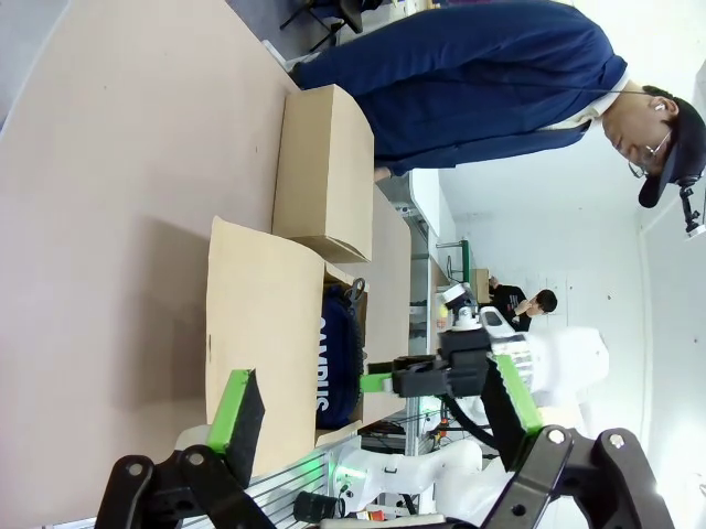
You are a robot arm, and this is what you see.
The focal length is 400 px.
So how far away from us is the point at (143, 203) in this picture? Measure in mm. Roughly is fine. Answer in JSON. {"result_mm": 345}
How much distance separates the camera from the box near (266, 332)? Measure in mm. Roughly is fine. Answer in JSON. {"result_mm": 391}
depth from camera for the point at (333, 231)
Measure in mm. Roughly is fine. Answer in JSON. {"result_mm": 535}
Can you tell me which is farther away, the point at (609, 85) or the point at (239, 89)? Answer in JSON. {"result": "point at (609, 85)"}
